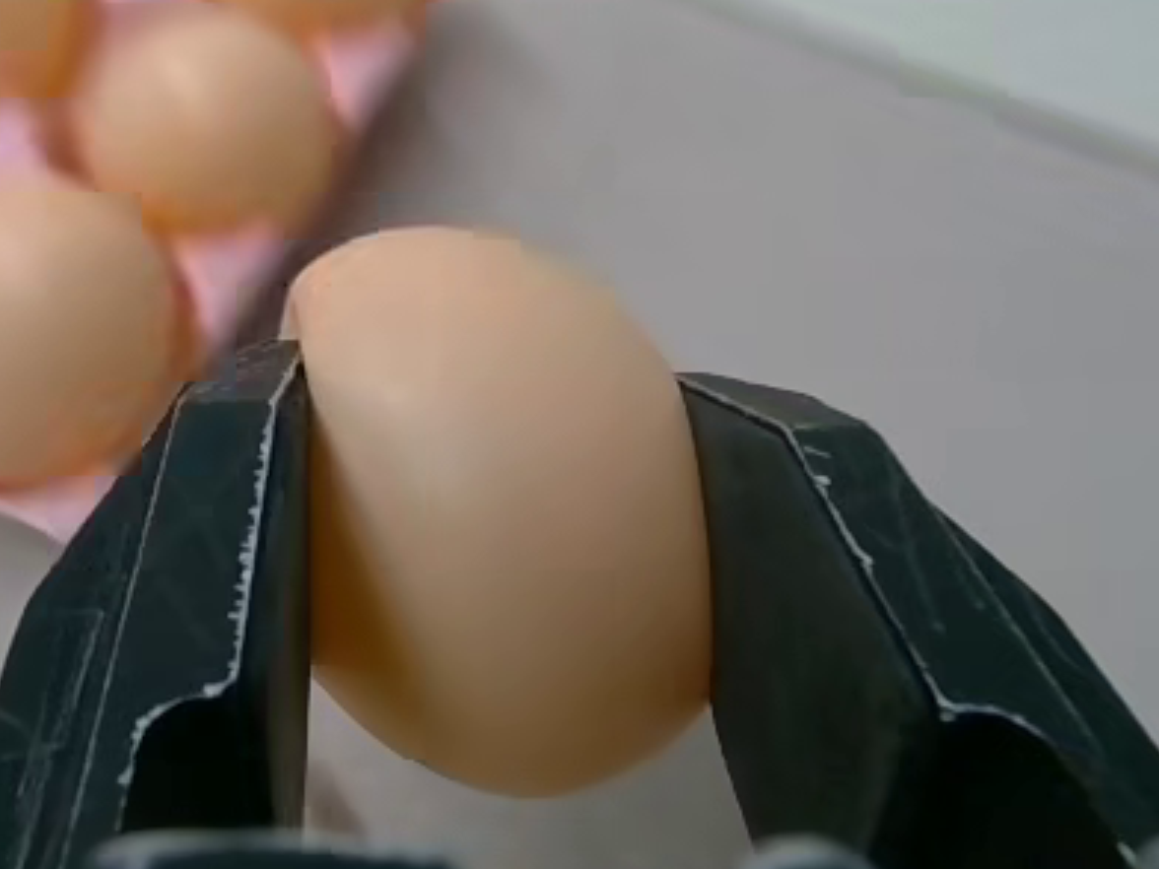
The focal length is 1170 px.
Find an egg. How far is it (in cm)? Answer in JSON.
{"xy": [498, 498], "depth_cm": 8.4}
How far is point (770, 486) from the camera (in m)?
0.079
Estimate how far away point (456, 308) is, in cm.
9.3
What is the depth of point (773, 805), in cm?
7.7
